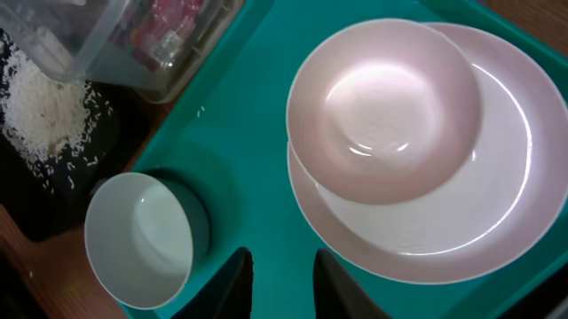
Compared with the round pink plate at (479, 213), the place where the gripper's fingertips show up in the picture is lower.
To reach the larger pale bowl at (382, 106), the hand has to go right.
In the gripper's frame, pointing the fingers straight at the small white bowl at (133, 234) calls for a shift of 16 centimeters left and 13 centimeters down.
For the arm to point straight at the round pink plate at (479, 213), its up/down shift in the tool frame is 5 centimeters down.
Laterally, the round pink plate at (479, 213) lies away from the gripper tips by 14 centimeters right.
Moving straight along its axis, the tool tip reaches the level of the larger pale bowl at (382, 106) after 15 centimeters.
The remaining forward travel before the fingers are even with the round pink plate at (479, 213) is 10 centimeters.
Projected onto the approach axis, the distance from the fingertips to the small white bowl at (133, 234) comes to 17 centimeters.
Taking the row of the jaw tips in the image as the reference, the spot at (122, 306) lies below it.
